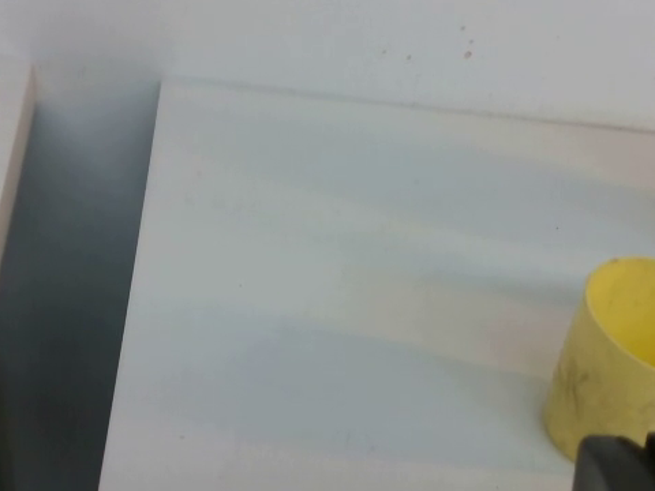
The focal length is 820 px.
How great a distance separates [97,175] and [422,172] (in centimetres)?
25.5

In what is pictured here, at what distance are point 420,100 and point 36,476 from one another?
0.611 m

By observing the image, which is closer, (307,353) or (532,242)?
(307,353)

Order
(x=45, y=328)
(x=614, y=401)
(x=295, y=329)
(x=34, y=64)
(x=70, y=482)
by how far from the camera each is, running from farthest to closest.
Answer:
(x=70, y=482)
(x=45, y=328)
(x=34, y=64)
(x=295, y=329)
(x=614, y=401)

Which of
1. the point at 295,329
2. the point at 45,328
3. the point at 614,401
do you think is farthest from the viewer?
the point at 45,328

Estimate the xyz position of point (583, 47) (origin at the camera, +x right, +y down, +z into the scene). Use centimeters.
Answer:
(17.8, -13.8, 58.8)

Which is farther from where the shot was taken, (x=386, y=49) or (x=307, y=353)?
(x=386, y=49)

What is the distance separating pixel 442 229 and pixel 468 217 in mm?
24

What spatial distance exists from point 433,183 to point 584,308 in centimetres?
20.3

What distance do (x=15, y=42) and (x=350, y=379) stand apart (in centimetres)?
33.8

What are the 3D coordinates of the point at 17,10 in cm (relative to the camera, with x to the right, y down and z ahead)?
(-20.4, -15.4, 55.2)

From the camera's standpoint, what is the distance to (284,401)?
1.309ft

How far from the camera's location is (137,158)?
63.2 cm

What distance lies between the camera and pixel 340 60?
58.6cm

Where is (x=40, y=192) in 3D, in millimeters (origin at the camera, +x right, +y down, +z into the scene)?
(-225, -41, 649)

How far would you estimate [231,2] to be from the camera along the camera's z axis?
0.553m

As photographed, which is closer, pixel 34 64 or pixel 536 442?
pixel 536 442

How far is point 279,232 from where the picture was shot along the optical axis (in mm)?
490

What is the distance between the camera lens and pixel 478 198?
545mm

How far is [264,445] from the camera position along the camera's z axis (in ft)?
1.243

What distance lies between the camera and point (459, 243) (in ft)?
1.667

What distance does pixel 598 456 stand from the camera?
0.103 m

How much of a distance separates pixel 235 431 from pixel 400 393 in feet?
0.286
